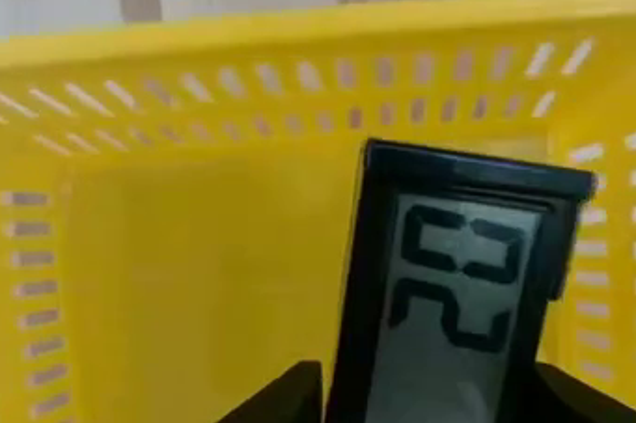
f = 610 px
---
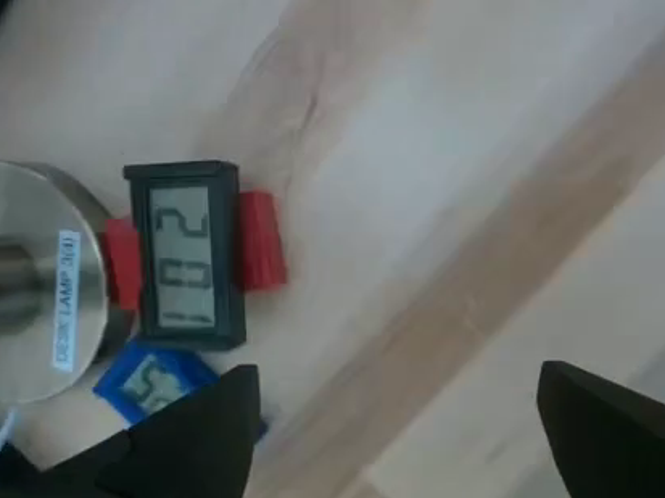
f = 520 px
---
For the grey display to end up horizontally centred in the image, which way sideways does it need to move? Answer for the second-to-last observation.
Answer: Left.
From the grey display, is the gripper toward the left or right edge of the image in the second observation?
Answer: Right.
